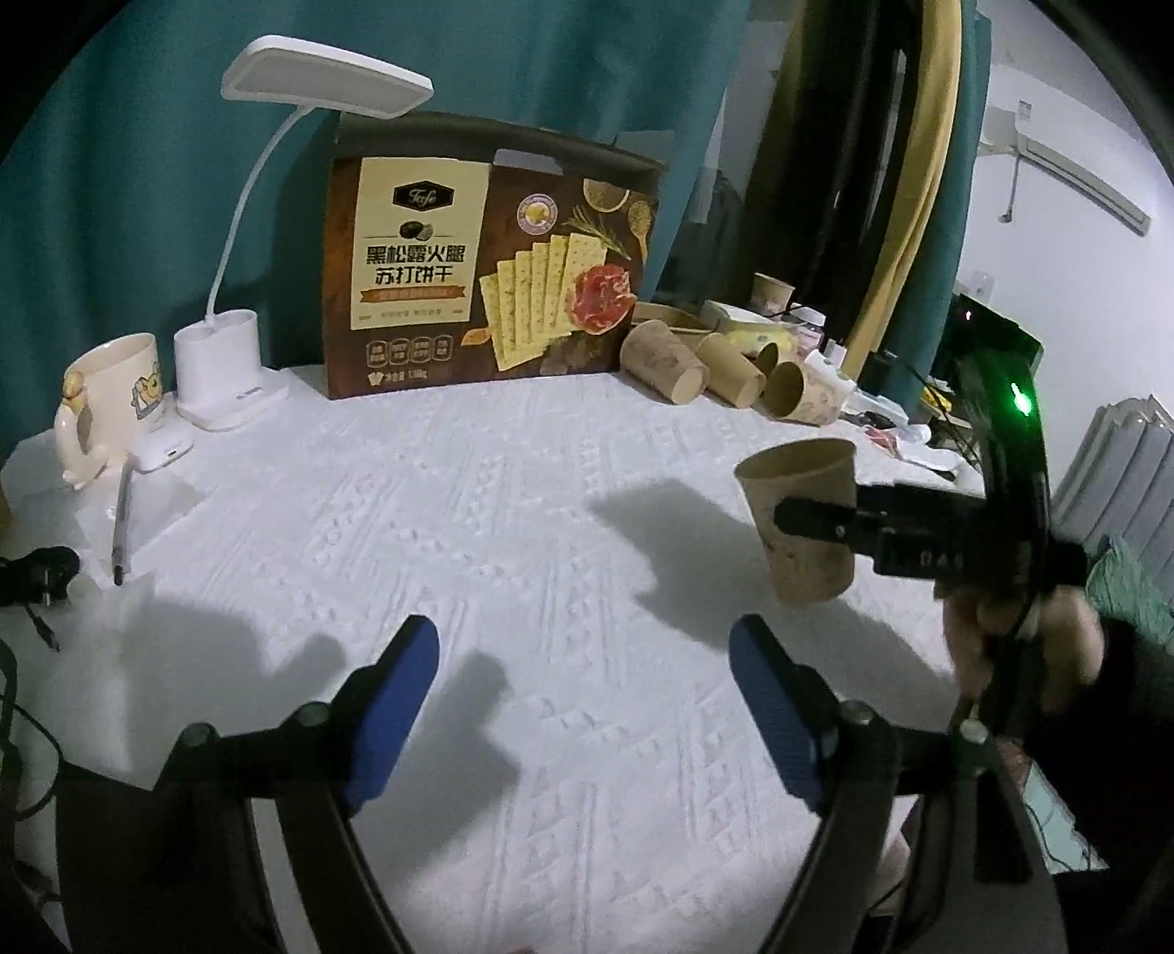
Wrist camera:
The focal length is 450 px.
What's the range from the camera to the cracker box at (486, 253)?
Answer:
34.8 cm
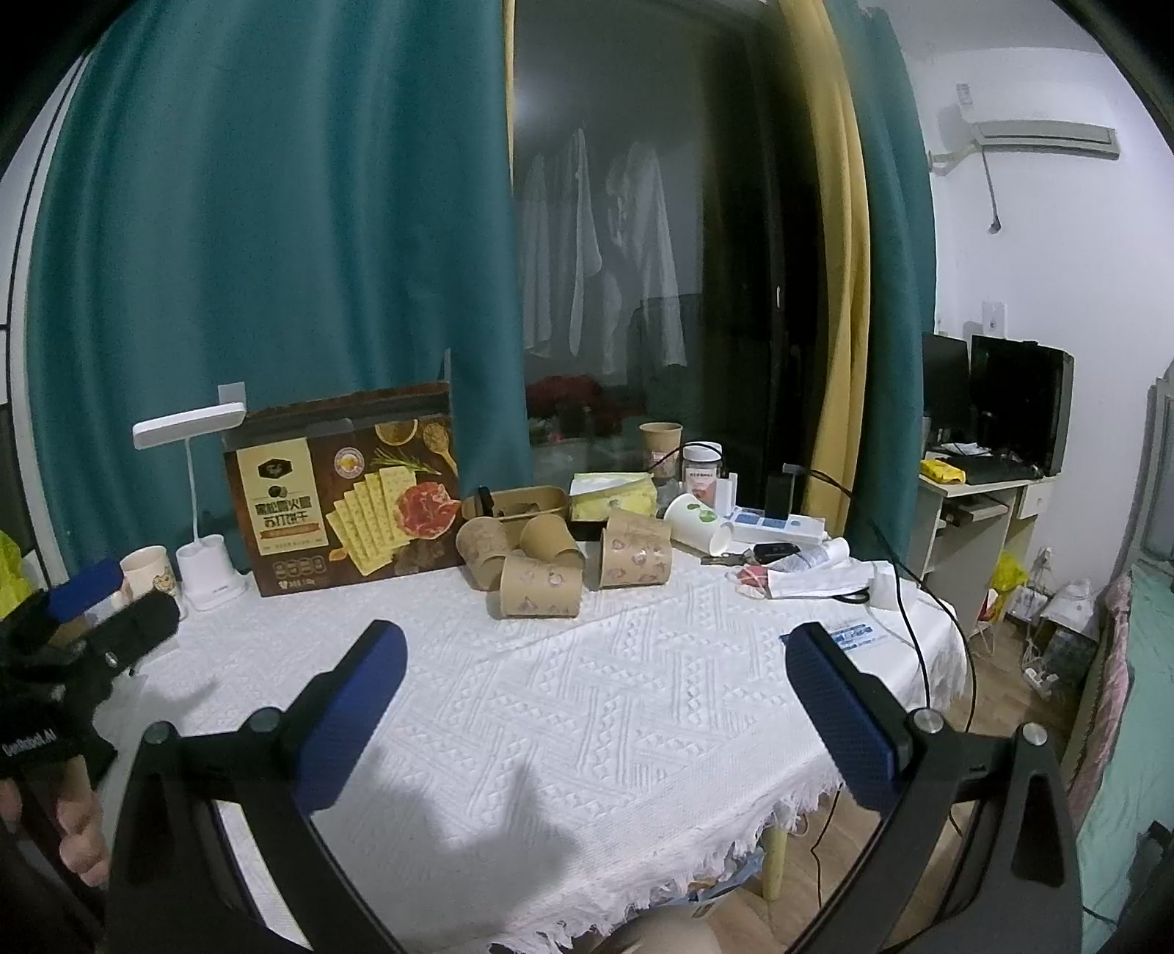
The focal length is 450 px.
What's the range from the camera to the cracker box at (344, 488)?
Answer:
52.5 cm
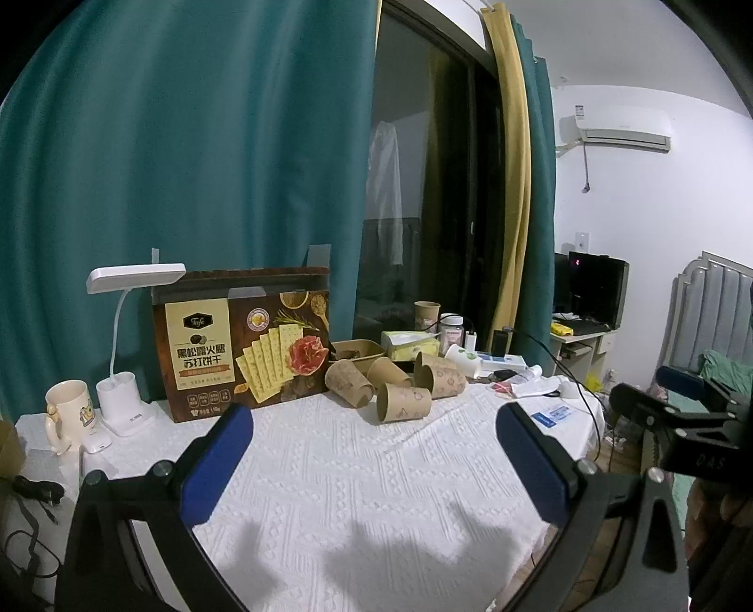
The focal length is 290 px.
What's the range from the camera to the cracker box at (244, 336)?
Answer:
46.2 cm
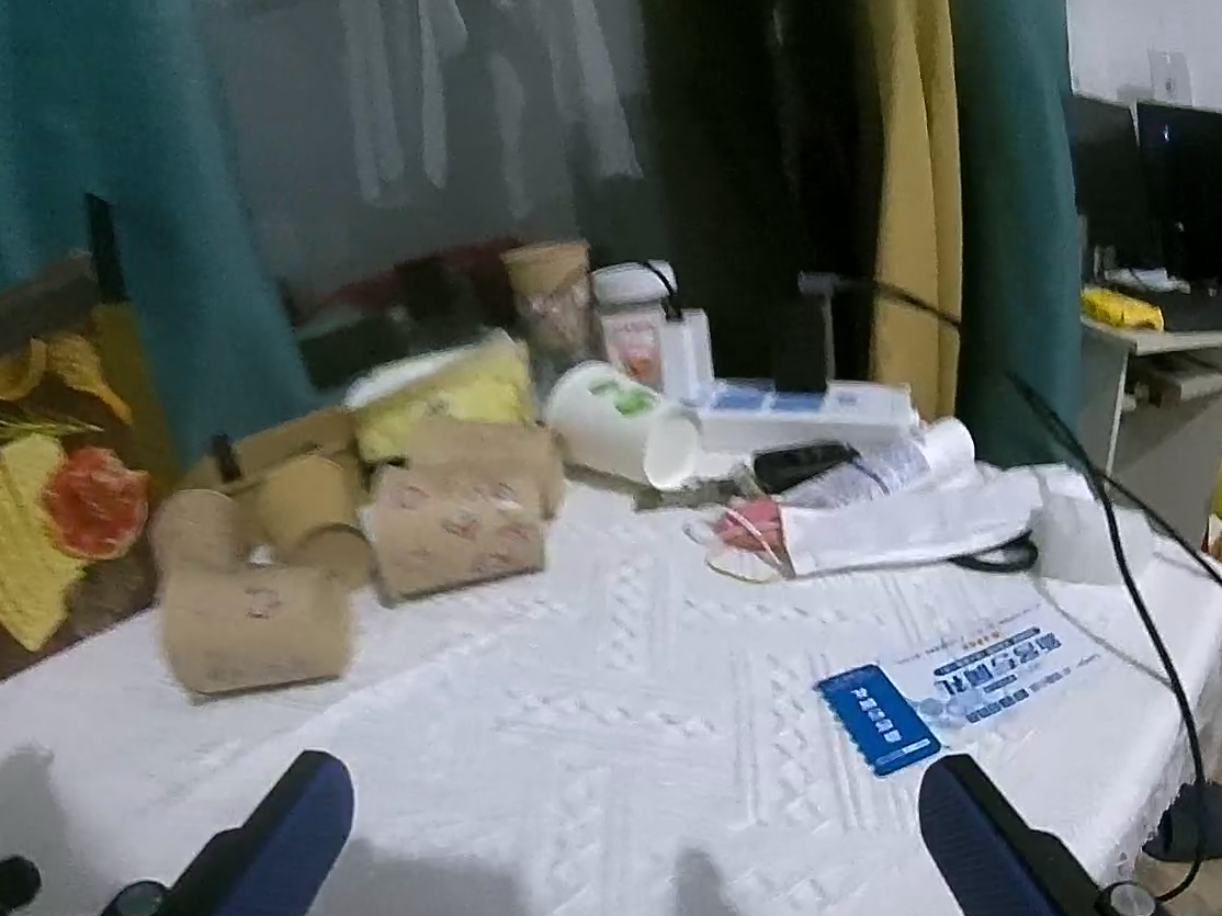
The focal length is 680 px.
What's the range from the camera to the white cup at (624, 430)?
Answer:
39.2 cm
